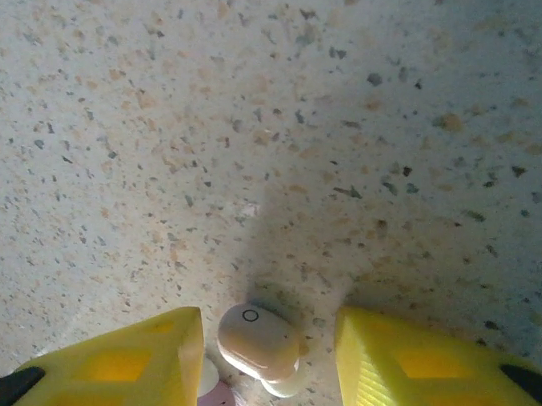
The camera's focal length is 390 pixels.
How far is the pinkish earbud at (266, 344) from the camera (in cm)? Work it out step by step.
Actual size ~ 1.6 cm
Edge pixels: (246, 373), (284, 320)
Size in pixels = sqrt((284 - 246)**2 + (373 - 320)**2) = 65 px
Depth = focal length * actual size / size in pixels = 390 * 1.6 / 65 = 9.6 cm
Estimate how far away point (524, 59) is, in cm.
5.5
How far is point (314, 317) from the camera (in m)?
0.097
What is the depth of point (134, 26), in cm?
8.5
